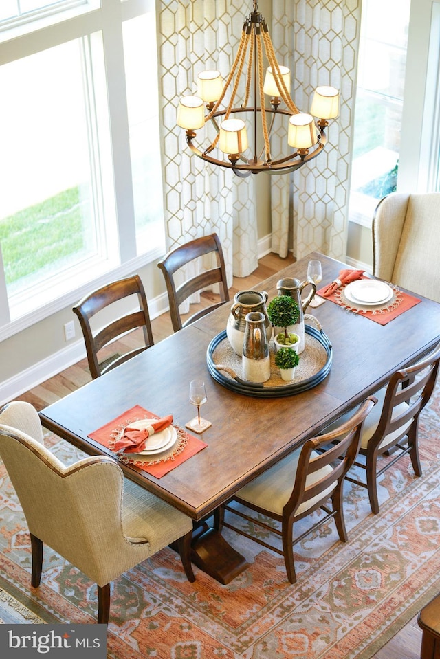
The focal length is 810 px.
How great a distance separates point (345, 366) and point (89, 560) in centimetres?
141

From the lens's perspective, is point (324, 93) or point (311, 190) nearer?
point (324, 93)

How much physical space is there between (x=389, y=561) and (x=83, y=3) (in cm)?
323

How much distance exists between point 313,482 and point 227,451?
46 cm

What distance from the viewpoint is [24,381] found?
4.74 metres

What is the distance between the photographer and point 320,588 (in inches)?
137

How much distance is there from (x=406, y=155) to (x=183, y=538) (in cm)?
287

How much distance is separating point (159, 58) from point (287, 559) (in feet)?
9.41

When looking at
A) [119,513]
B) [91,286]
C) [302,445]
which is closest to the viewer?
[119,513]

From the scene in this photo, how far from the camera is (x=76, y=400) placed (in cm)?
349

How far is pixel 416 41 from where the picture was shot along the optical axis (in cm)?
462

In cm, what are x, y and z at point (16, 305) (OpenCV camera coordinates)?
(-117, -14, 462)

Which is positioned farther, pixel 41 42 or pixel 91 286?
pixel 91 286

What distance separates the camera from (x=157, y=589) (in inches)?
137

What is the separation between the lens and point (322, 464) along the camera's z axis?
318cm

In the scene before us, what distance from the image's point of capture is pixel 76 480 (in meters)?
2.77

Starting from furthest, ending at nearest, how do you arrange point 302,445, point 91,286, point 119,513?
point 91,286
point 302,445
point 119,513

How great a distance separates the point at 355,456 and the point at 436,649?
0.90m

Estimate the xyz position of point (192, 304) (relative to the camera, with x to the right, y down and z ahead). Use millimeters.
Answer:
(-192, -175, 5555)

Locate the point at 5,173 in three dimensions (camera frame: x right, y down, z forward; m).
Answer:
(-1.16, -0.85, 4.38)

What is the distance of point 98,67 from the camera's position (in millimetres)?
4469

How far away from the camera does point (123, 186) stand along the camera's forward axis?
483 centimetres

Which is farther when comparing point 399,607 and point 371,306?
point 371,306
